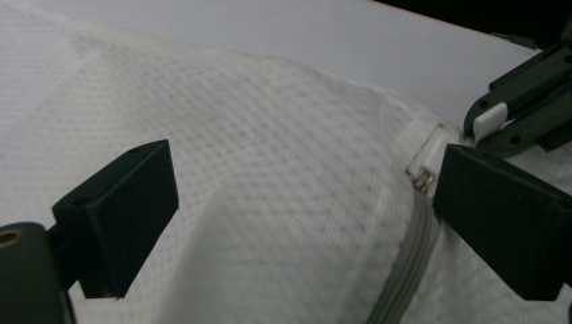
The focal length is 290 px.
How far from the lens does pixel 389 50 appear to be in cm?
23.4

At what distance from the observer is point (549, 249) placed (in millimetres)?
60

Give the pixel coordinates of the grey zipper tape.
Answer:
[405, 269]

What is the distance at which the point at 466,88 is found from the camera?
0.218 meters

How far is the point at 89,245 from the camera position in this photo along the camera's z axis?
0.061 meters

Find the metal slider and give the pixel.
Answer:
(424,180)

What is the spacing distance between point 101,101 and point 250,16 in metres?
0.135

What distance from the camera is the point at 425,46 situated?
239mm

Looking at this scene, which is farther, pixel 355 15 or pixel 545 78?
pixel 355 15

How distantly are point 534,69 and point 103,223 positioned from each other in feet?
0.481

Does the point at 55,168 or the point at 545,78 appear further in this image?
the point at 55,168

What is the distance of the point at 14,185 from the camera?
0.160 m

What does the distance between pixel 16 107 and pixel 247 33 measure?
0.165 meters

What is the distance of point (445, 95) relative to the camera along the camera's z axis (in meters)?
0.212

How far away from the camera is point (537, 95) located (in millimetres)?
107

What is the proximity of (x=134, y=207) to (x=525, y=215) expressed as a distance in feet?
0.303

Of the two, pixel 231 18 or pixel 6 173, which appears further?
pixel 231 18

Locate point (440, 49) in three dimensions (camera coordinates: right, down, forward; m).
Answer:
(0.126, -0.092, 0.238)

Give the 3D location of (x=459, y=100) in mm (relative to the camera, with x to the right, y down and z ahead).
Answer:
(125, -45, 210)
